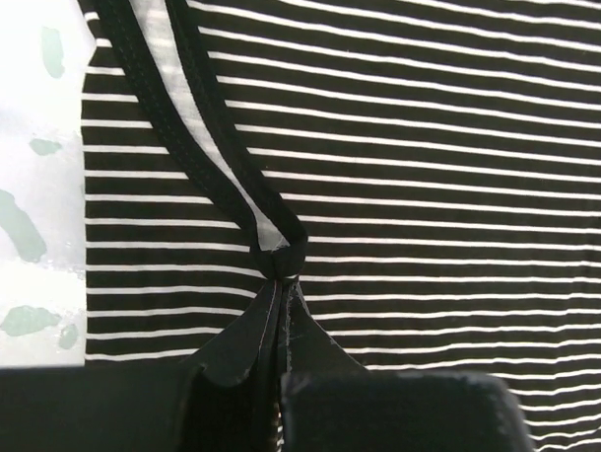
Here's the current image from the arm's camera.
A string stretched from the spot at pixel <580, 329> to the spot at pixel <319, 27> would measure 0.231 m.
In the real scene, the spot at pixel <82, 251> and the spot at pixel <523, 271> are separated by 0.227 m, point to point.
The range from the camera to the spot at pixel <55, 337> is 0.166 m.
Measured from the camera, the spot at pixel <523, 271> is 0.216 m away.
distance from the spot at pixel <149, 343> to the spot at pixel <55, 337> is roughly 0.039 m
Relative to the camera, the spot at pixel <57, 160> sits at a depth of 0.157 m.
